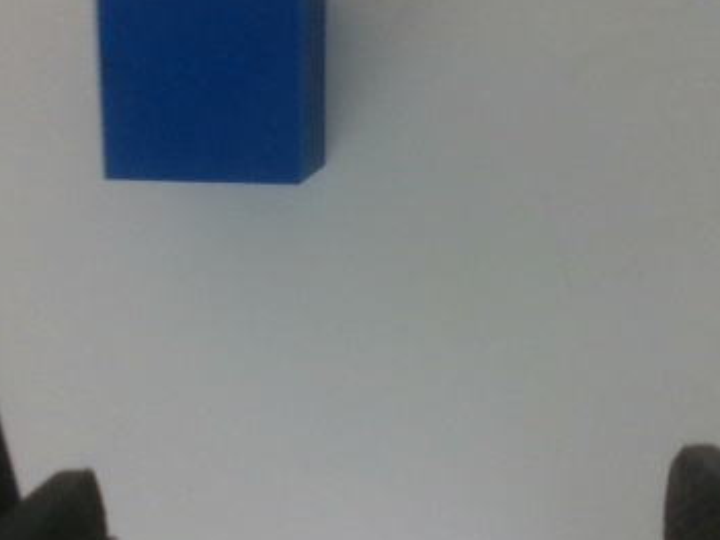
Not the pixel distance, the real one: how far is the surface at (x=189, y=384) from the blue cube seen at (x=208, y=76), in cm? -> 10.7 centimetres.
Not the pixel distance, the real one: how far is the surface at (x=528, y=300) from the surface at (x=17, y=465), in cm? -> 17.1 centimetres.
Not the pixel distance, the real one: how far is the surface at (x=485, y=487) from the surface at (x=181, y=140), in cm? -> 14.3 centimetres.
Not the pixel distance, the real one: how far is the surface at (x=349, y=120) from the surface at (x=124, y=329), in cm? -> 9.5 centimetres.
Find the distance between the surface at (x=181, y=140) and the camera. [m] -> 0.225 metres.
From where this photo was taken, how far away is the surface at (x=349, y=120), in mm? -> 270 millimetres.
